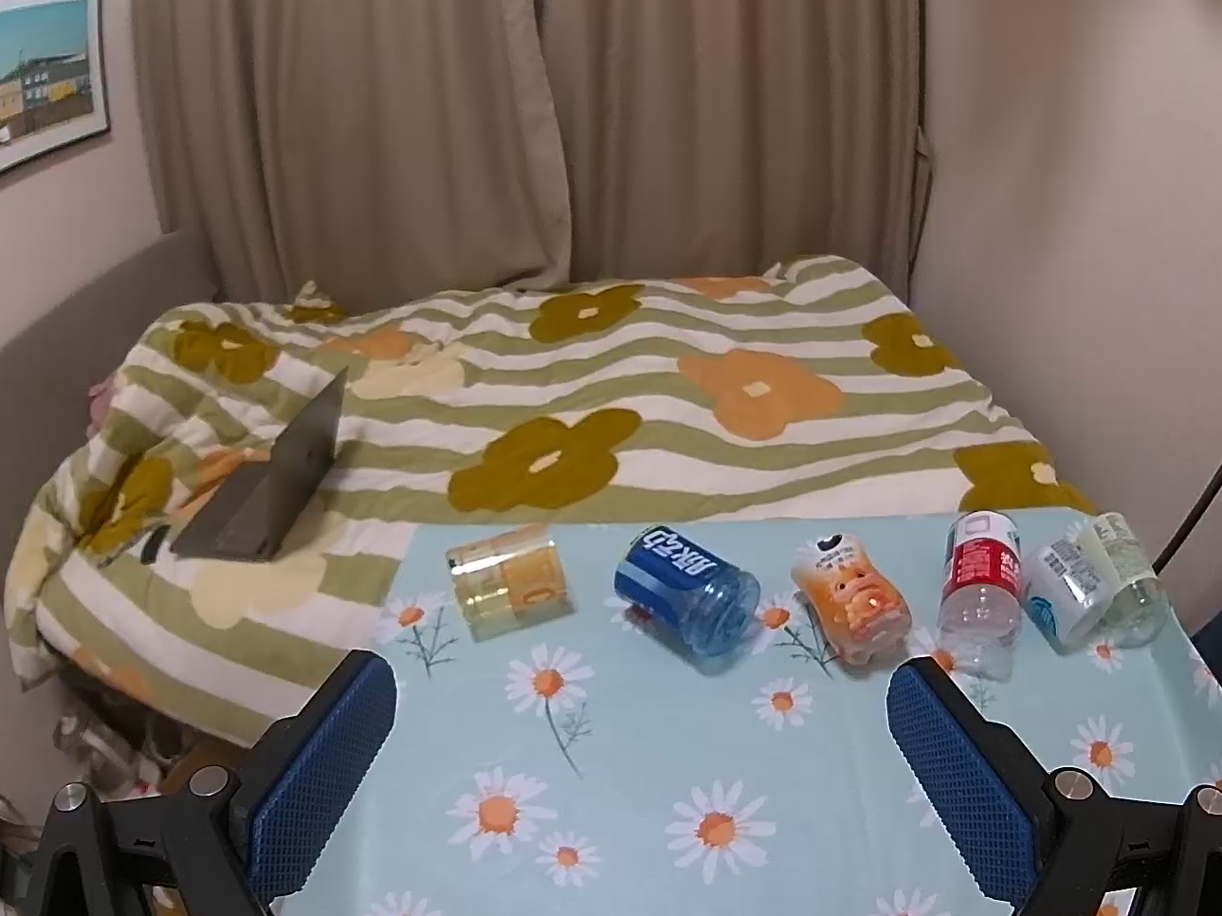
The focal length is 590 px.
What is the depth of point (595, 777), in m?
0.33
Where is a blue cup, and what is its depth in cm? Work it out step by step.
Position in the image: (687, 594)
Opposite edges: (668, 629), (712, 552)
Size in pixels = sqrt((712 - 668)**2 + (629 - 552)**2) = 89 px
True size ~ 6.0 cm
Distance from the camera = focal length * true size / size in pixels = 590 * 6.0 / 89 = 39.8 cm
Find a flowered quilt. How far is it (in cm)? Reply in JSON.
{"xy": [602, 404], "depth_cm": 97.0}
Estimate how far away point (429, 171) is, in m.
1.28
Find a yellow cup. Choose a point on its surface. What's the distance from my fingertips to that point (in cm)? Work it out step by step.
Where the fingertips would meet: at (643, 642), depth ~ 13.1 cm
Yellow cup: at (512, 589), depth ~ 40.8 cm
Ahead = object depth - fingertip depth = 40.8 - 13.1 = 27.7 cm
Right of the fingertips ~ -9.4 cm
Down from the fingertips ~ 3.6 cm
Total distance = sqrt(ahead**2 + right**2 + down**2) = sqrt(27.7**2 + (-9.4)**2 + 3.6**2) = 29.5 cm
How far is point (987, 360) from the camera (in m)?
1.17
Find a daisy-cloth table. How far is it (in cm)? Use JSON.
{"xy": [649, 821], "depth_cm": 31.0}
